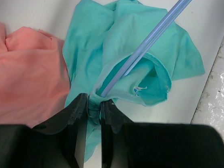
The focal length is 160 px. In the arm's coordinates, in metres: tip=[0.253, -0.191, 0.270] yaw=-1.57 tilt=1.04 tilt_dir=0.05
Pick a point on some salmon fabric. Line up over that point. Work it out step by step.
Salmon fabric: at (16, 73)
Spot straight below the gripper: (93, 98)
Gap right in the image ≈ -0.224 m
Gap up in the image ≈ 0.069 m
Image right, in the arm's axes = (cos(yaw), sin(yaw)) = (cos(-1.57), sin(-1.57)) = (0.001, -1.000)
Image up, in the arm's axes = (-sin(yaw), cos(yaw)) = (1.000, 0.001)
Move = gap right * image right + gap up * image up = -0.224 * (0.001, -1.000) + 0.069 * (1.000, 0.001) = (0.069, 0.224) m
Target = tip + move = (0.253, -0.191) + (0.069, 0.224) = (0.322, 0.033) m
Length of the move = sqrt(0.069^2 + 0.224^2) = 0.234 m
Lined up before moving (within 0.02 m)? 0.234 >= 0.02, so no
